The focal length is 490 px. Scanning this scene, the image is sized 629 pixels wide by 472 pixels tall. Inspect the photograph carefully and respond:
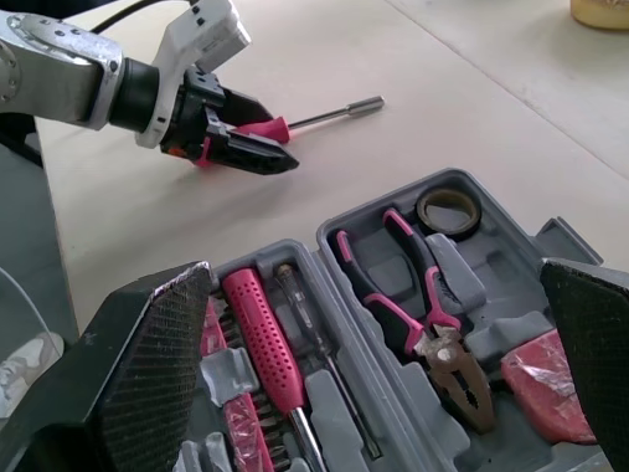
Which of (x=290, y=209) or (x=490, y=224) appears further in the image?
(x=290, y=209)

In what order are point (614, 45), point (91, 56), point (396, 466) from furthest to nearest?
point (614, 45)
point (91, 56)
point (396, 466)

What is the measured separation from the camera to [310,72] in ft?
1.562

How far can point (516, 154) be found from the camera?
0.369m

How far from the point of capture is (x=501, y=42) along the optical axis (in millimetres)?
459

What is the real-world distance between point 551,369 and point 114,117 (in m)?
0.317

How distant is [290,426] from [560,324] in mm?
202

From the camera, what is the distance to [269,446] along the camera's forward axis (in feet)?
0.851

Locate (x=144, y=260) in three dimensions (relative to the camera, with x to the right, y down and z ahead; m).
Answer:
(-0.128, 0.018, 0.370)

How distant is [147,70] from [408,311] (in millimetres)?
241

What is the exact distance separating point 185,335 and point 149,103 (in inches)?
11.42

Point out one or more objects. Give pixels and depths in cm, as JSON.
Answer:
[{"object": "pliers", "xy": [443, 352], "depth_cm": 26.7}, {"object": "open case", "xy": [556, 245], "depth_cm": 28.7}, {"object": "screwdriver", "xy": [319, 118], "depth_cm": 42.6}, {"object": "table", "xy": [458, 77], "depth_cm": 43.7}, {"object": "hammer", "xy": [268, 337], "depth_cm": 29.4}]

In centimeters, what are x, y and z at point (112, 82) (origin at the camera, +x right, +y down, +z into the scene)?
(-13.2, -10.0, 32.2)

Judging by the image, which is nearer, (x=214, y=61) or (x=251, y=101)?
(x=214, y=61)

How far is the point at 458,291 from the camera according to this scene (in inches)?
11.41

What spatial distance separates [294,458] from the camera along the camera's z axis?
0.253m

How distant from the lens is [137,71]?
33.5 centimetres

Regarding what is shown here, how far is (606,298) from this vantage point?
0.075 m
